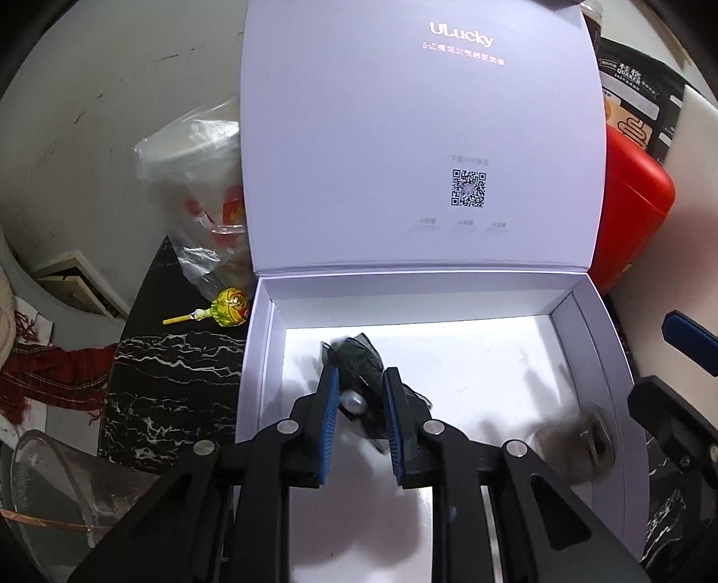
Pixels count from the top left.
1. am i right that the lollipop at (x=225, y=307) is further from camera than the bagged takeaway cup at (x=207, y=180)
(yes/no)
Yes
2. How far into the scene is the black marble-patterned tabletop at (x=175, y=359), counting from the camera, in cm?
17.5cm
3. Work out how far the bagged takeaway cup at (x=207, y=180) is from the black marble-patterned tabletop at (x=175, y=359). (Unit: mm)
136mm
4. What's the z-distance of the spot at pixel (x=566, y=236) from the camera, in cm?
13.5cm
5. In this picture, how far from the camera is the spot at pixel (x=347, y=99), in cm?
10.2cm
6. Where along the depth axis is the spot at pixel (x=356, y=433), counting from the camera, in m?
0.148m
